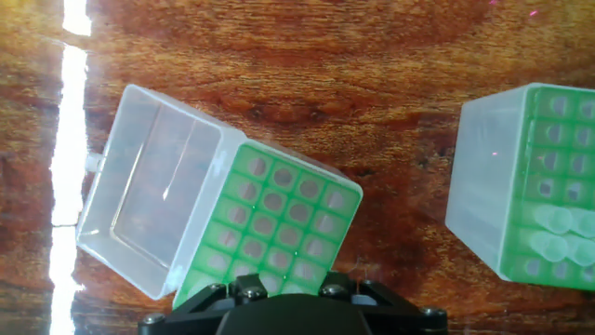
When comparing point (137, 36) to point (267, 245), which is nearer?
point (267, 245)

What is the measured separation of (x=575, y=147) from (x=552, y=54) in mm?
163

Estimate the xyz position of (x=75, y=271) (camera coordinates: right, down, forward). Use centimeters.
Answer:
(-21.8, 10.4, 41.0)

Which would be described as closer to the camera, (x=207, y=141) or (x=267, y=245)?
(x=267, y=245)

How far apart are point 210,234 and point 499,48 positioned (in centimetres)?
30.4

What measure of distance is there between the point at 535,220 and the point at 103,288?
37.9cm

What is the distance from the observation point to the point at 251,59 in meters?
0.388

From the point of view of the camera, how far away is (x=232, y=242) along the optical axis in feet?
0.875

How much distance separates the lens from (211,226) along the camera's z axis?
266 mm

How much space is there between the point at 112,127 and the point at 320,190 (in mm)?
222

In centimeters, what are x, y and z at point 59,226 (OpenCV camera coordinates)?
(-23.2, 6.0, 40.7)

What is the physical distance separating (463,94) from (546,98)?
13.0 cm

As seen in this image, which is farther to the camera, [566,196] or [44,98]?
[44,98]

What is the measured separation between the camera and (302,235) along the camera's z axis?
26.5 cm

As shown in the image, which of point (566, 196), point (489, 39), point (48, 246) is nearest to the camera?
point (566, 196)

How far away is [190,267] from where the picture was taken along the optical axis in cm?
26.8

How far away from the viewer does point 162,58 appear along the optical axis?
0.390 m

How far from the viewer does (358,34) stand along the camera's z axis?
38.5 centimetres

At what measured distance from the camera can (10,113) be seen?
1.305 feet

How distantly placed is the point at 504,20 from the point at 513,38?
18mm

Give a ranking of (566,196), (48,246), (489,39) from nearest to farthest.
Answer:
1. (566,196)
2. (489,39)
3. (48,246)

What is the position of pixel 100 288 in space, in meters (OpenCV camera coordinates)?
(-0.194, 0.121, 0.411)

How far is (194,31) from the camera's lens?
38.7 cm
